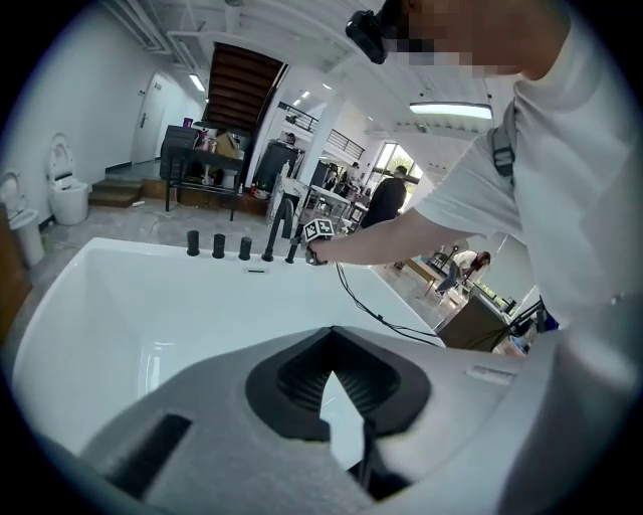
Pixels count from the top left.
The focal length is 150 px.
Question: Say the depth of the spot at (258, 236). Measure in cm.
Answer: Around 194.4cm.

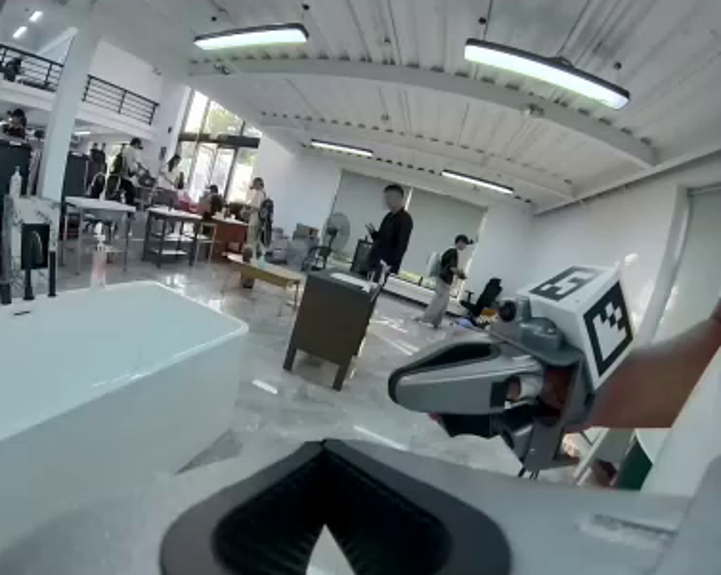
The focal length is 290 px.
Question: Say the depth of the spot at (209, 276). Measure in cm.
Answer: Around 382.8cm.

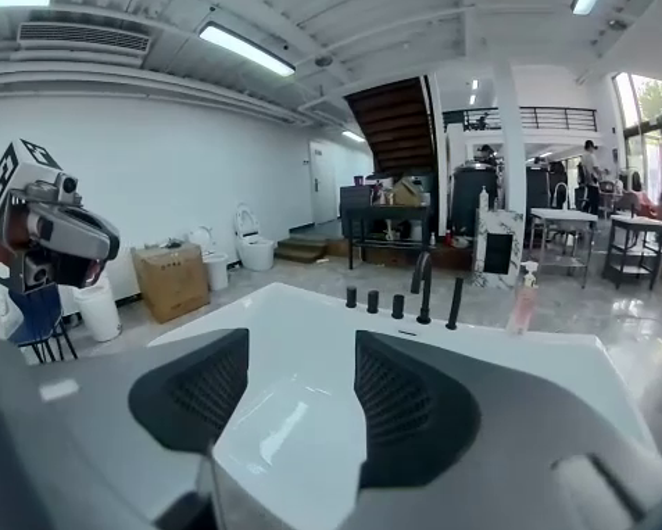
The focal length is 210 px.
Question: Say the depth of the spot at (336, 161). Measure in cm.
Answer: Around 543.6cm.

